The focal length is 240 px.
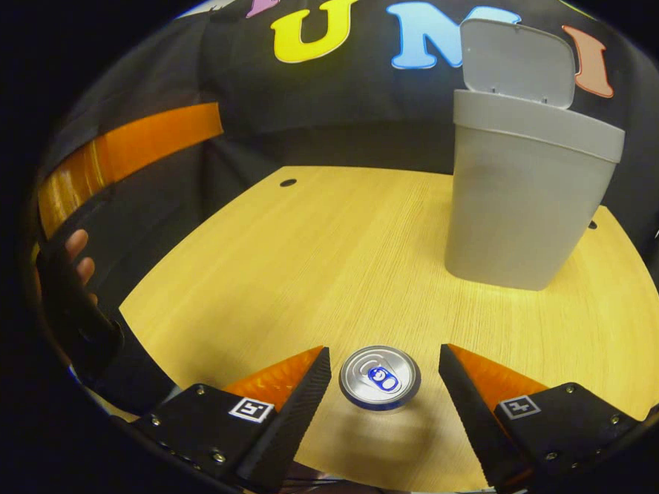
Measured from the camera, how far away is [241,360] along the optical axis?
0.27m

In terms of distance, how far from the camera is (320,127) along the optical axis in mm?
645

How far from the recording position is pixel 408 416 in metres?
0.17

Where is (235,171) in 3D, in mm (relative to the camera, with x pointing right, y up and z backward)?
(-376, 321, -822)

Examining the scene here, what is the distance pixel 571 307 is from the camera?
0.20m

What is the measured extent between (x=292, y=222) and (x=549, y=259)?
1.536ft

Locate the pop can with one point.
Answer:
(381, 377)

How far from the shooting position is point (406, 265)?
342 millimetres

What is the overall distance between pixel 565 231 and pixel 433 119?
466 mm

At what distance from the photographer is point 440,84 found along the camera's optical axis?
39.6 centimetres

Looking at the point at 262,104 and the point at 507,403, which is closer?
the point at 507,403

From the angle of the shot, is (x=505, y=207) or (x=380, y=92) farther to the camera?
(x=380, y=92)

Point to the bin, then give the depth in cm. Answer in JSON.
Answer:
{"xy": [525, 199], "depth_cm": 18.8}

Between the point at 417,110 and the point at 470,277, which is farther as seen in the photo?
the point at 417,110

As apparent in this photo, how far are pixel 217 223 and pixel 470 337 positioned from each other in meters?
0.60

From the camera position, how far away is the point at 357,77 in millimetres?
477

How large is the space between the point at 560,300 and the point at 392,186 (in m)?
0.47

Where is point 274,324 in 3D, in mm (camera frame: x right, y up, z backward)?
(-80, -118, -305)

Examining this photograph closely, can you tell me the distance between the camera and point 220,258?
447 millimetres
